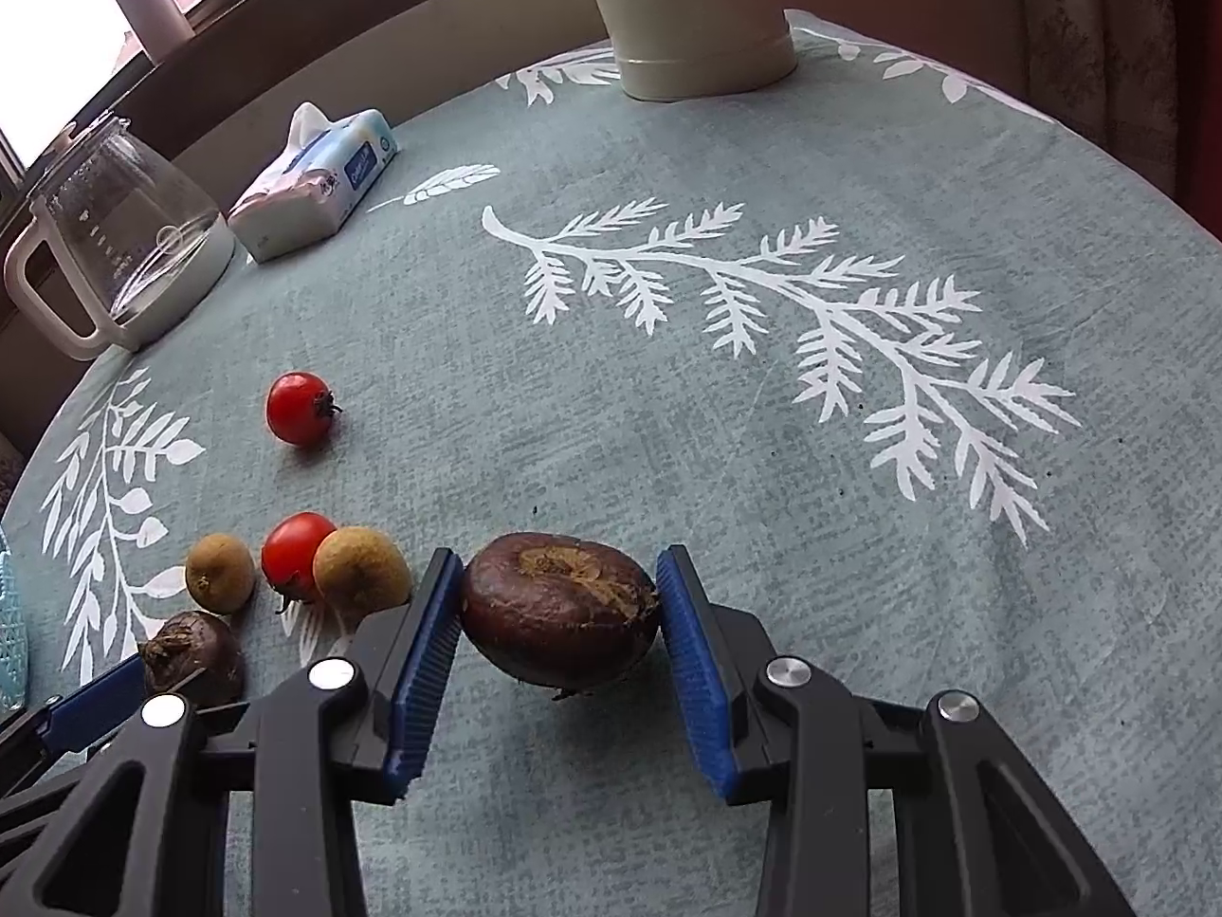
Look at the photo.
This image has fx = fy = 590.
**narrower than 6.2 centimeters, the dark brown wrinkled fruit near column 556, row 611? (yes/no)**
yes

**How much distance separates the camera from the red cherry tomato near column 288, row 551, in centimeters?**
~16.0 centimeters

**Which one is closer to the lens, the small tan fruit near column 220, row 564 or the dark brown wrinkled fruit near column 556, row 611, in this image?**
the dark brown wrinkled fruit

